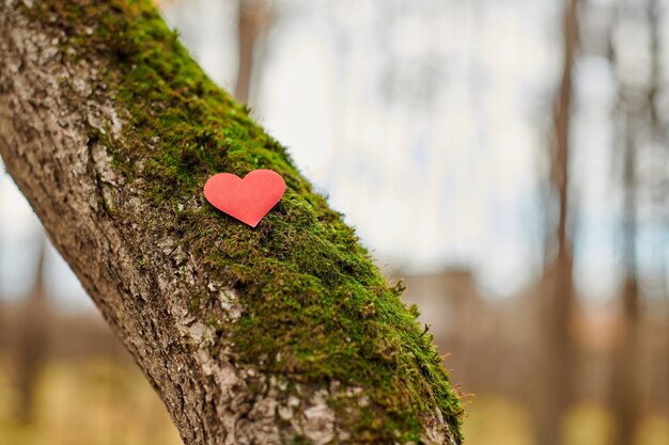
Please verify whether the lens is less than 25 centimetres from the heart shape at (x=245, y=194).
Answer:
no
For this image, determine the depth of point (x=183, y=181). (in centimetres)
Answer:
About 50.5 centimetres from the camera.
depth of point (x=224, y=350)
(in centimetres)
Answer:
Roughly 47.8 centimetres.
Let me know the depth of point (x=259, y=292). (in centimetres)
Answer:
Depth: 48.3 centimetres.
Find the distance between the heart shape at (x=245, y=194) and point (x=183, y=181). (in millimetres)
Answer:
Best guess: 41 millimetres.
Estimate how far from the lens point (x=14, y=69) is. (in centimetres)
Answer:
Point (x=14, y=69) sits about 53.4 centimetres away.
